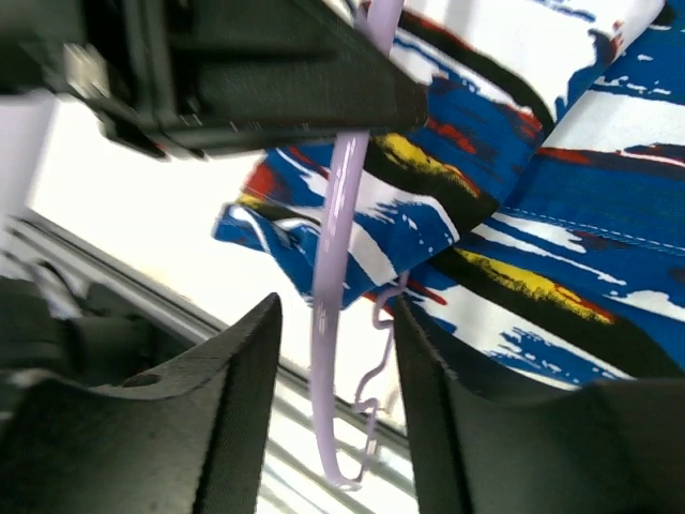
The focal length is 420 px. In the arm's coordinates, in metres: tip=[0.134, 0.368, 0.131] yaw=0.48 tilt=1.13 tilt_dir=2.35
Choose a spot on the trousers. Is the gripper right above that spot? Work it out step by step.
Trousers: at (557, 194)
Going straight down, the gripper lands at: (336, 307)
Error right in the picture ≈ 0.066 m
Error up in the picture ≈ 0.058 m
Picture right, in the arm's axes = (cos(yaw), sin(yaw)) = (cos(0.48), sin(0.48)) = (0.887, 0.462)
Picture up, in the arm's axes = (-sin(yaw), cos(yaw)) = (-0.462, 0.887)
Move = error right × picture right + error up × picture up = 0.066 × (0.887, 0.462) + 0.058 × (-0.462, 0.887) = (0.032, 0.082) m
Goal = tip + move = (0.134, 0.368) + (0.032, 0.082) = (0.166, 0.450) m
Length of the move = √(0.032² + 0.082²) = 0.088 m
Lined up (within 0.02 m)? 0.088 ≥ 0.02, so no
